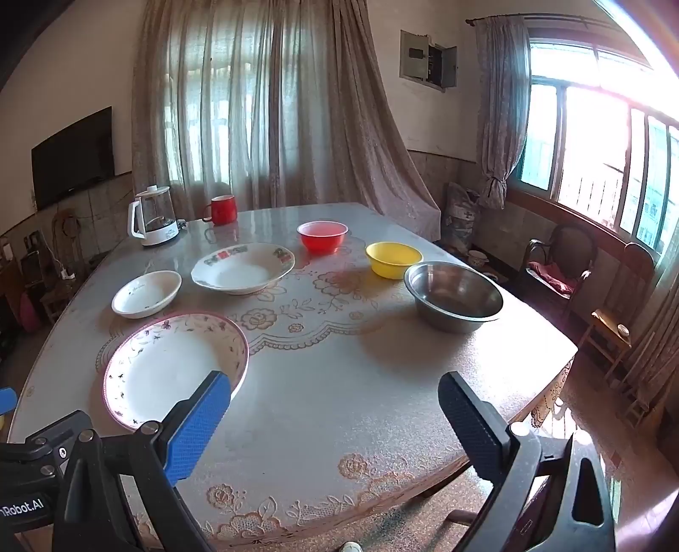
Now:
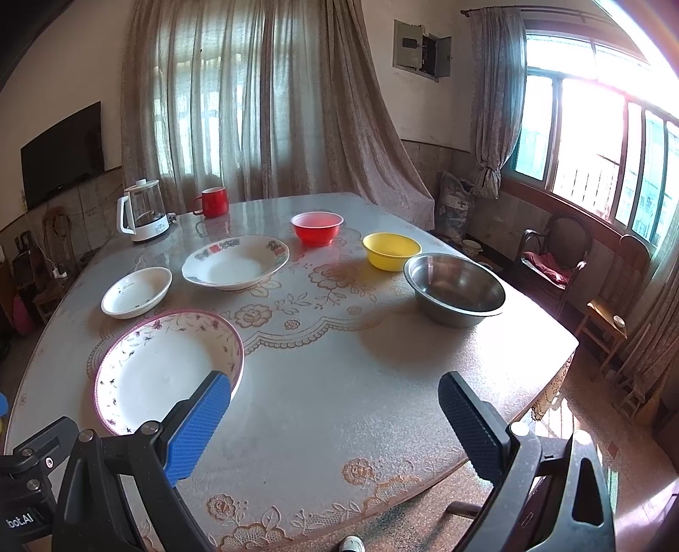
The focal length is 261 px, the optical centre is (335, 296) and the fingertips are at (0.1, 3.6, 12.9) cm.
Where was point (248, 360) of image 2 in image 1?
[252, 360]
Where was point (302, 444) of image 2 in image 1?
[301, 439]
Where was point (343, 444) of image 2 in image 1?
[341, 439]
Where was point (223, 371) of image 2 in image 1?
[224, 371]
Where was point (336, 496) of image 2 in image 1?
[331, 489]
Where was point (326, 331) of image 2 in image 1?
[327, 335]
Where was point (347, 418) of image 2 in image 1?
[346, 415]
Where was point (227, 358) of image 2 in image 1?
[233, 357]
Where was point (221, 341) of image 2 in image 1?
[227, 341]
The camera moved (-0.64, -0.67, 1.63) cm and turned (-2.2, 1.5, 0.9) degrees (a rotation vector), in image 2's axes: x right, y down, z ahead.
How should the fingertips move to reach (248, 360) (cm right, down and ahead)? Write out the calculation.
Same point in image 1: (252, 360)
Lens distortion: too large to triangulate
Depth by eye ~ 29.4 cm
Right of the camera ~ -10.4 cm
Down from the camera ~ 7.6 cm
From the fingertips = (right, down, depth) - fingertips = (-10.4, 7.6, 29.4) - (0.1, 3.6, 12.9) = (-10.5, 4.0, 16.5) cm
Between the fingers? no
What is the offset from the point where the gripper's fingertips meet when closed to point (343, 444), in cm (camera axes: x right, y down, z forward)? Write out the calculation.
Same point in image 1: (341, 439)
Lens distortion: significant, but it mostly cancels in the depth
With the camera's turn undone = (341, 439) rotated by (2.2, -1.5, -0.9) degrees = (336, 426)
Shift in y = 426 - 444 = -18 px
Pixels from centre = 426 - 296 = 130 px
Depth = (focal length * move down - pixels from centre * move ahead) / shift = (261 * (-0.67) - 130 * 1.63) / (-18) = (-174.87 - 211.9) / (-18) = -386.77 / (-18) = 21.5 cm
Right of the camera ~ 0.8 cm
Down from the camera ~ 13.7 cm
From the fingertips = (right, down, depth) - fingertips = (0.8, 13.7, 21.5) - (0.1, 3.6, 12.9) = (0.7, 10.1, 8.6) cm
Between the fingers? no
